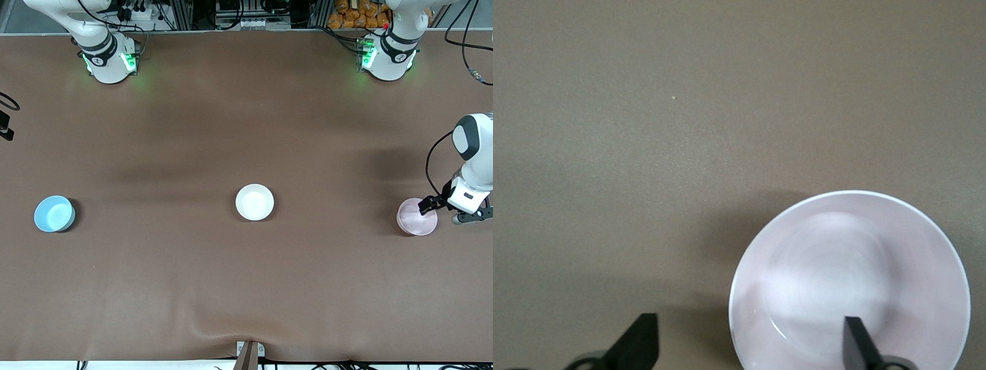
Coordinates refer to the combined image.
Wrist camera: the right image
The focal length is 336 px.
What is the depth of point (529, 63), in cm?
19.8
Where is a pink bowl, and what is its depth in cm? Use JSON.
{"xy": [857, 284], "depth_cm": 20.4}
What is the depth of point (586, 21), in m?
0.198
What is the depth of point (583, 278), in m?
0.203
